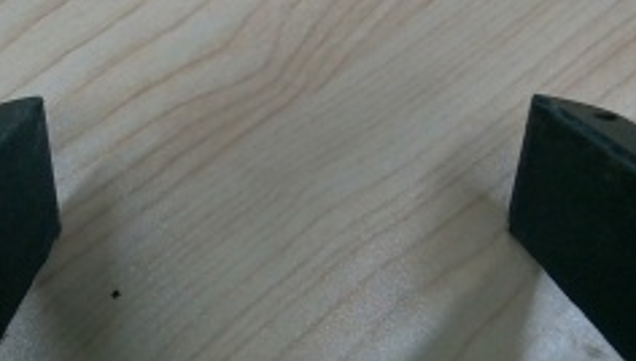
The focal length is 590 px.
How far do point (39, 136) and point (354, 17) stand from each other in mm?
66

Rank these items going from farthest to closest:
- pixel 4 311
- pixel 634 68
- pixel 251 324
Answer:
pixel 634 68, pixel 251 324, pixel 4 311

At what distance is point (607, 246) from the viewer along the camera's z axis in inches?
3.14

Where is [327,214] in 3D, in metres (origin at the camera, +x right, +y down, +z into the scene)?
(0.001, 0.006, 0.103)

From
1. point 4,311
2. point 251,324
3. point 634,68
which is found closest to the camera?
point 4,311

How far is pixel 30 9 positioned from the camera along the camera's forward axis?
111 millimetres

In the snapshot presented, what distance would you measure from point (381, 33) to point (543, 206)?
0.157 feet

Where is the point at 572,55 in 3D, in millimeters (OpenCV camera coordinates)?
(50, -25, 122)

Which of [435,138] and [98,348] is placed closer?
[98,348]

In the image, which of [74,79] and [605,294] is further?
[74,79]

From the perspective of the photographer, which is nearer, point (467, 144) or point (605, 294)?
point (605, 294)

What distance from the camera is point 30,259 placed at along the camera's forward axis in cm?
7.9

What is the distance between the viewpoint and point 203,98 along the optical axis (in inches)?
4.26

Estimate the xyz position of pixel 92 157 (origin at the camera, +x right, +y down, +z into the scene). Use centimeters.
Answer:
(-4.1, -0.4, 10.1)

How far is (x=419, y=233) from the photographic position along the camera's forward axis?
0.104 m

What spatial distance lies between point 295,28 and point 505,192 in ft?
0.165

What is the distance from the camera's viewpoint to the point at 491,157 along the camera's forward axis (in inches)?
4.38

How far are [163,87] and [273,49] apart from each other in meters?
0.023

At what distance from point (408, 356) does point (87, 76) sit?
76 millimetres

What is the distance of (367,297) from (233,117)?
0.040 meters

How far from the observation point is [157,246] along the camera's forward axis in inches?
3.83

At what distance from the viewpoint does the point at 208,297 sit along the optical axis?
0.313 feet

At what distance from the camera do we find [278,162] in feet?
0.346
